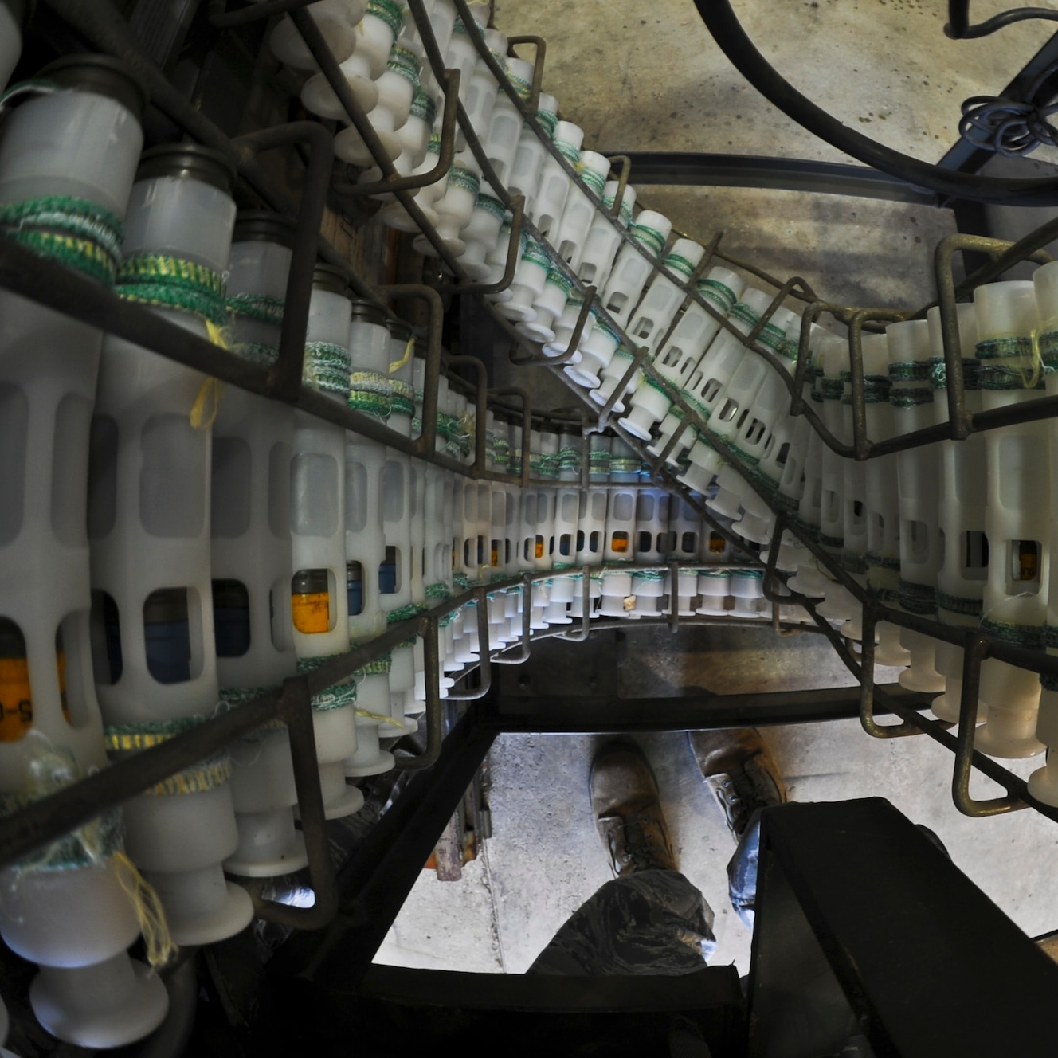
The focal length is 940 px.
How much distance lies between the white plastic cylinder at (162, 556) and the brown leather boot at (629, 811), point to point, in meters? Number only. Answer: 1.20
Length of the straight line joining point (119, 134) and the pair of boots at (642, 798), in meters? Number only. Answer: 1.33
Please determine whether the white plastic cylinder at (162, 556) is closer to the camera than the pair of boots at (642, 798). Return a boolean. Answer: True
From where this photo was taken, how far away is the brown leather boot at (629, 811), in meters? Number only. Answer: 1.56
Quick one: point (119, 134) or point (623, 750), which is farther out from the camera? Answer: point (623, 750)
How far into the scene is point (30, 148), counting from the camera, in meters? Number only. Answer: 0.44
